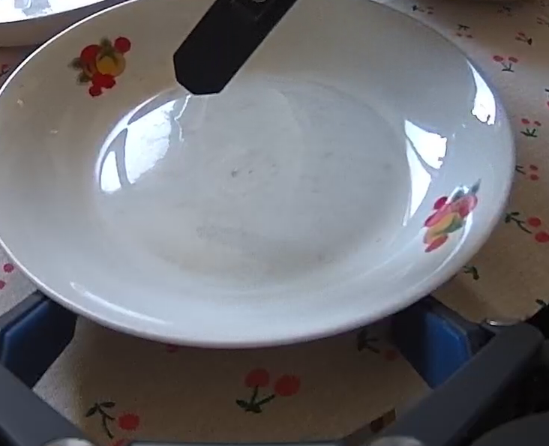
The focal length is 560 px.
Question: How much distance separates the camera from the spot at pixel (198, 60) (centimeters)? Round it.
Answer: around 16 centimetres

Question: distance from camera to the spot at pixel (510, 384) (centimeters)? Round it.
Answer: around 8 centimetres

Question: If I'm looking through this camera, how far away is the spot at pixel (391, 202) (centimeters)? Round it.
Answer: around 18 centimetres

